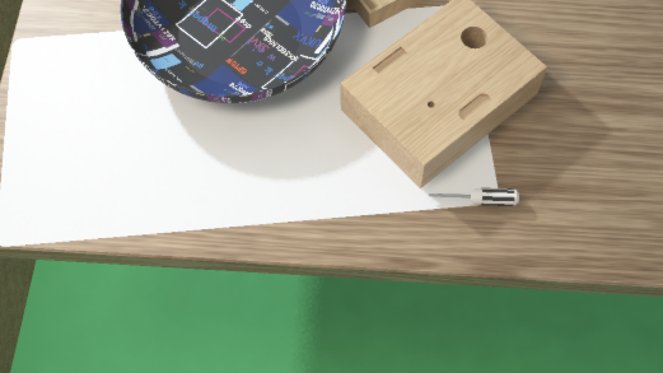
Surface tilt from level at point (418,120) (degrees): 0
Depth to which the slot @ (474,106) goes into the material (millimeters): 5
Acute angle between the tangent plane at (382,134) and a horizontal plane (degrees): 89
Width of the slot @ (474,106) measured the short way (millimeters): 14
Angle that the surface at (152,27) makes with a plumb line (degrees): 53
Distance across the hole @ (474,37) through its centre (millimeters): 27
